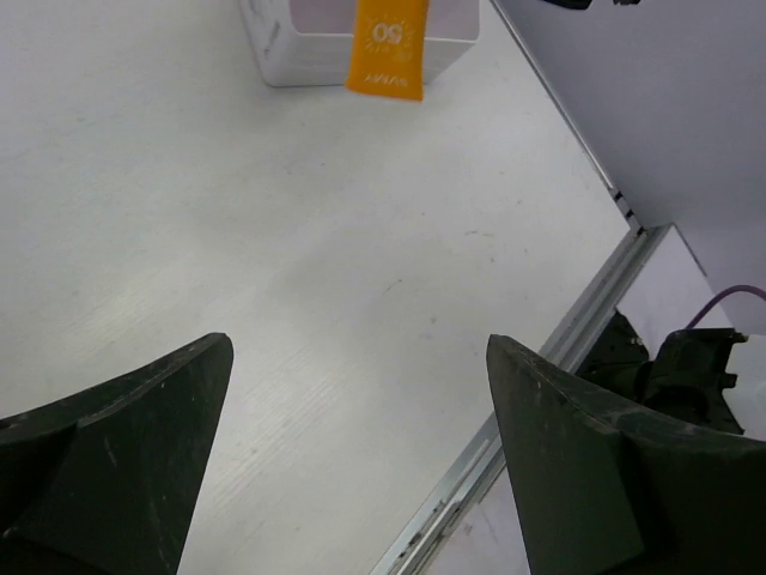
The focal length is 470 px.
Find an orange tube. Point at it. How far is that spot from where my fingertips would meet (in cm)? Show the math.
Where the fingertips would meet: pixel (357, 345), depth ≈ 14.9 cm
Orange tube: pixel (389, 29), depth ≈ 23.2 cm
Ahead = object depth − fingertip depth = 23.2 − 14.9 = 8.3 cm
Right of the fingertips ≈ 1.3 cm
Down from the fingertips ≈ -14.7 cm
Total distance = √(ahead² + right² + down²) = √(8.3² + 1.3² + (-14.7)²) = 16.9 cm
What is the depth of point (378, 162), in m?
0.431
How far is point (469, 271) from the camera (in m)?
0.459
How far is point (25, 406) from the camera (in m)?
0.275
